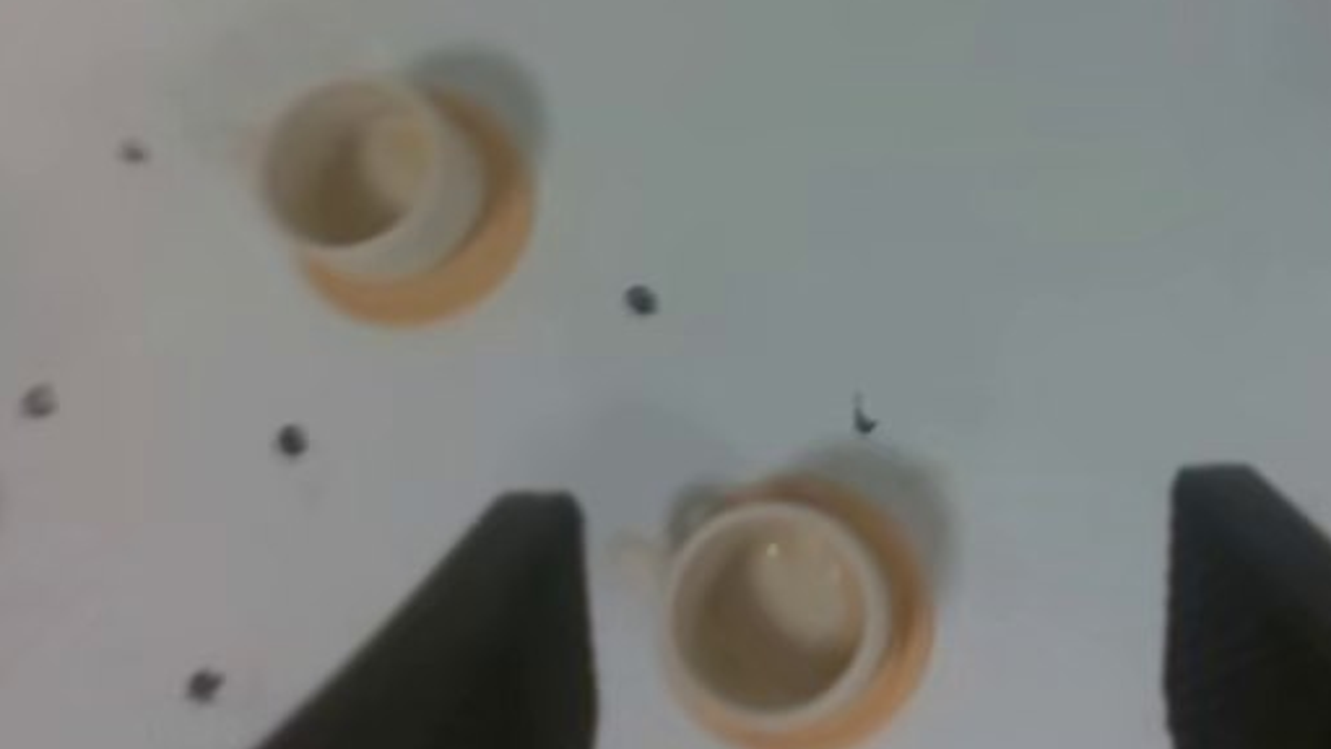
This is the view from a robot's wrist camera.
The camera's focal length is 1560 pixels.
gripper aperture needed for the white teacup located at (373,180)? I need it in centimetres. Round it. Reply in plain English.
The breadth of the white teacup located at (373,180) is about 6 centimetres.
